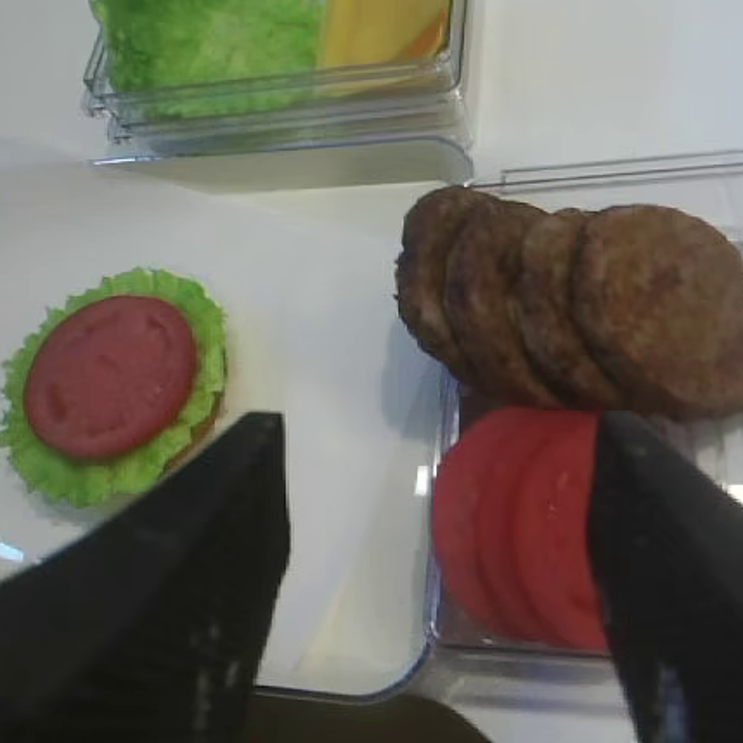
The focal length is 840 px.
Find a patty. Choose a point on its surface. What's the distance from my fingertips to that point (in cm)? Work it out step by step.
Where the fingertips would meet: at (438, 474), depth ≈ 12.2 cm
Patty: at (665, 297), depth ≈ 33.5 cm
Ahead = object depth − fingertip depth = 33.5 − 12.2 = 21.3 cm
Right of the fingertips ≈ 8.9 cm
Down from the fingertips ≈ -2.7 cm
Total distance = √(ahead² + right² + down²) = √(21.3² + 8.9² + (-2.7)²) = 23.2 cm
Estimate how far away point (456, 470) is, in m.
0.31
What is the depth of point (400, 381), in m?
0.39
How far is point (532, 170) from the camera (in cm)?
42.8
